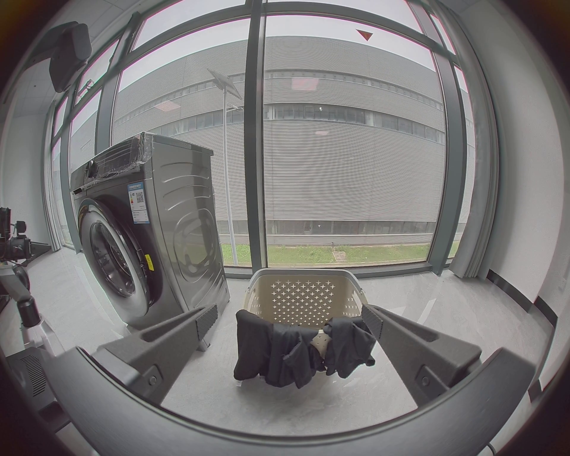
Question: Tell me how far into the scene the spot at <422, 245> sits, measured from the camera.
Answer: approximately 1.033 m

Question: What distance is the spot at <358, 173> from the camera at?
Answer: approximately 0.871 m

Question: What is the depth value of the spot at <238, 296>?
Answer: approximately 0.892 m

Question: How far from the camera would you say the spot at <383, 208> is?
Answer: approximately 0.942 m

Question: Looking at this photo, what's the depth of the spot at <359, 105>?
Answer: approximately 0.723 m

Question: How far do you reckon the spot at <207, 245> is from the spot at <358, 173>?
Answer: approximately 0.919 m

Question: What's the camera's distance to the spot at <207, 245>?
Answer: approximately 0.617 m

